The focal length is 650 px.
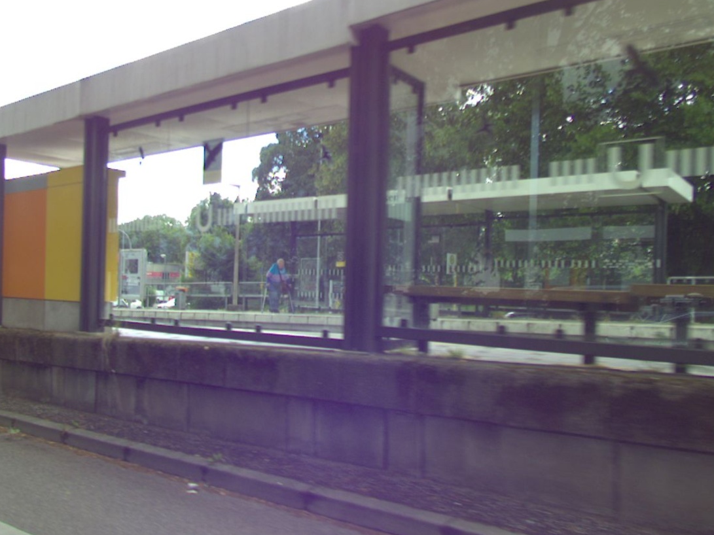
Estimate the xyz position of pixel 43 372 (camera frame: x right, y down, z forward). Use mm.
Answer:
(-3641, 1189, 7171)

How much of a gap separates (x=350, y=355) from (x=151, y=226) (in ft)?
8.95

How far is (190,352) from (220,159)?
5.65 ft

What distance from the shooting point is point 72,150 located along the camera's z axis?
28.2 feet

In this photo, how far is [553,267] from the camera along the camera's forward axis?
4261 mm

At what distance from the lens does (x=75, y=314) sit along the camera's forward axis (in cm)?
714

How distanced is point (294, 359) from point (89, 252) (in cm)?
326

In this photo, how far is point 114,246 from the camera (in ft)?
24.2

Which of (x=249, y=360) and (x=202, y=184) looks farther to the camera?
(x=202, y=184)

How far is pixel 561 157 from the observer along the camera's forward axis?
13.8 feet

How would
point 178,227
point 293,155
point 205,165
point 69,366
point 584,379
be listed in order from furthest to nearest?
point 293,155 → point 69,366 → point 178,227 → point 205,165 → point 584,379

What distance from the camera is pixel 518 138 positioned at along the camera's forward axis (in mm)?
26038

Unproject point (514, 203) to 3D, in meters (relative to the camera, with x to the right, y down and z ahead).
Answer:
(0.98, -0.39, 4.33)

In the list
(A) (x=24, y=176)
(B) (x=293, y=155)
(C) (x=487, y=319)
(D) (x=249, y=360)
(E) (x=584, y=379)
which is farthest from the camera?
(B) (x=293, y=155)

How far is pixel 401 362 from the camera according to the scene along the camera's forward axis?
4.51 meters

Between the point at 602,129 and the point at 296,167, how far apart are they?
2074cm

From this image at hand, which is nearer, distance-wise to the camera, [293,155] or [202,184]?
[202,184]

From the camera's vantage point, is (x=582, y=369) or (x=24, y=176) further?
(x=24, y=176)

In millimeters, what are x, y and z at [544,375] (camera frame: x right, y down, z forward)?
(1066, 606, 3946)

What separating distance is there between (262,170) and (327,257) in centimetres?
718

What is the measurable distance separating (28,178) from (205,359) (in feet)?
13.4

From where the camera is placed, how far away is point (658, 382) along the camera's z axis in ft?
12.1

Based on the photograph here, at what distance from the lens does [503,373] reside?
4.06 m
